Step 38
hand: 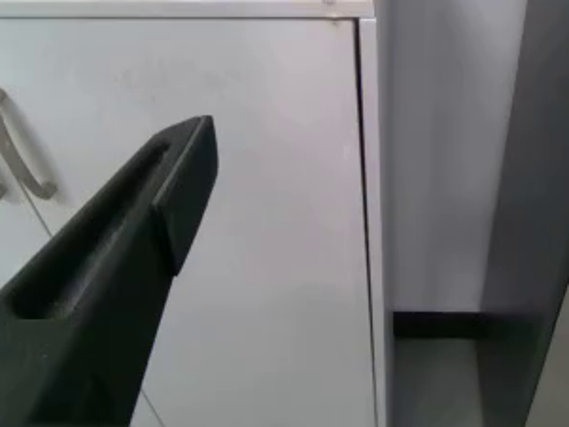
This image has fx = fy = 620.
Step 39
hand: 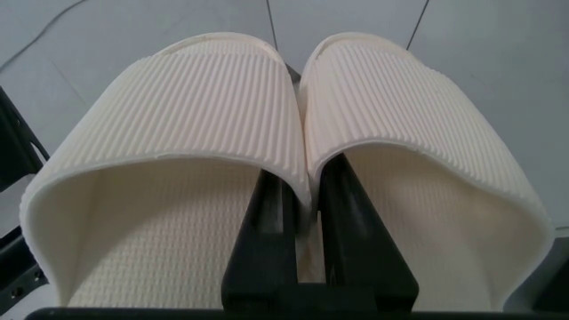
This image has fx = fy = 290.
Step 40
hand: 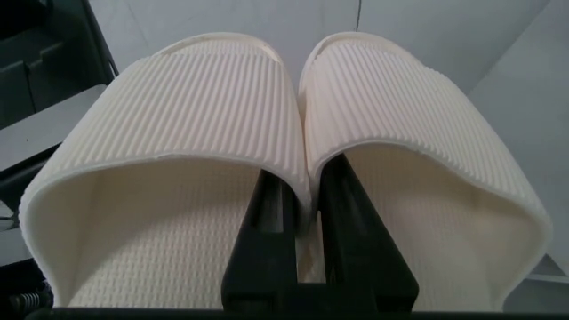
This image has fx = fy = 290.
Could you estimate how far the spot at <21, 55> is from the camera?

36.5 cm

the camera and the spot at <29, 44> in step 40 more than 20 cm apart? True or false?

true

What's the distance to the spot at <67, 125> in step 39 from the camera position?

83.8 cm

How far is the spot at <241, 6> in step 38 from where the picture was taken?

36.4 cm

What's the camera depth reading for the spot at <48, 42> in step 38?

40.1 cm

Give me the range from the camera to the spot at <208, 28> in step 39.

82.8 cm

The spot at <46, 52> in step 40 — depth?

36.7 cm

